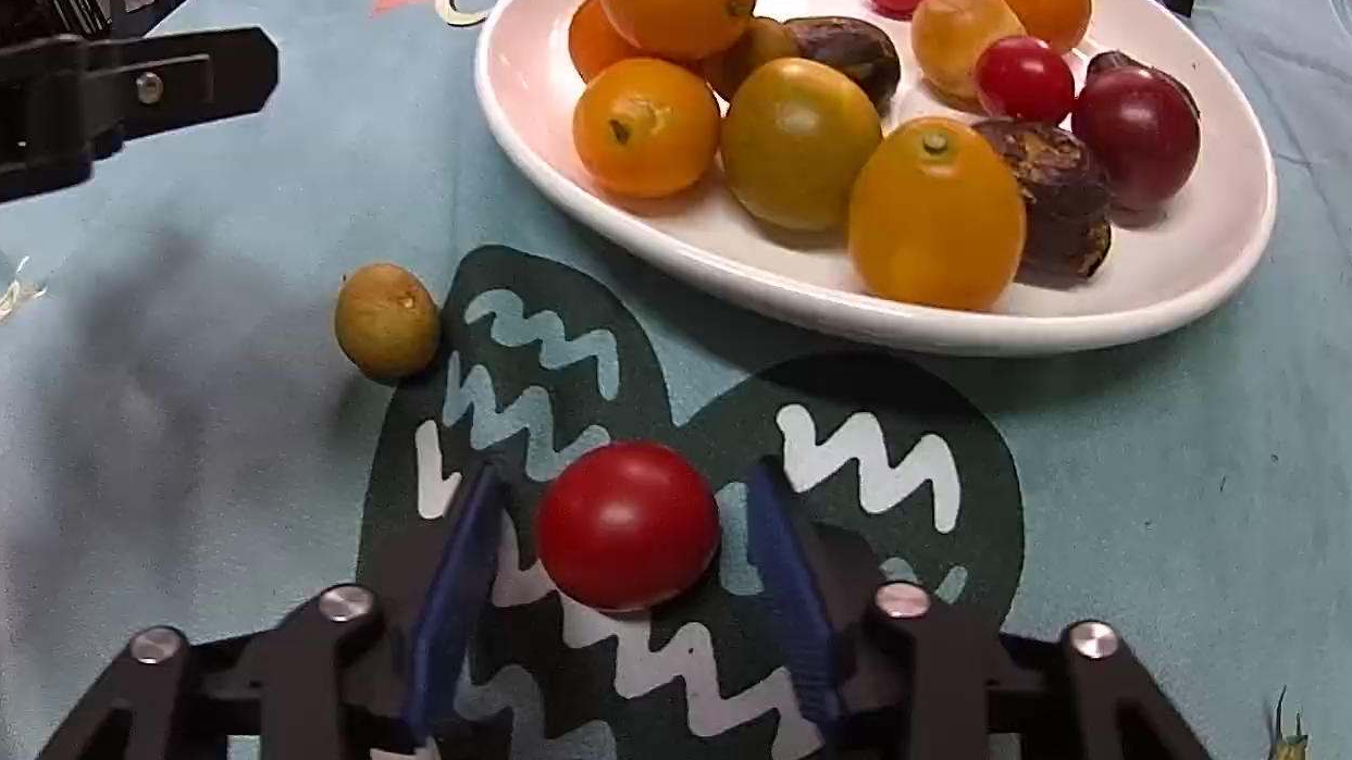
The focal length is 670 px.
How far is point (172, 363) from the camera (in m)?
0.164
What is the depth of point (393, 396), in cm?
15.3
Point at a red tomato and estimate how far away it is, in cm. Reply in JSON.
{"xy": [630, 526], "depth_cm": 10.3}
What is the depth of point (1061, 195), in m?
0.123
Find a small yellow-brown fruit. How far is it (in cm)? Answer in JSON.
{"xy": [385, 322], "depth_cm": 14.2}
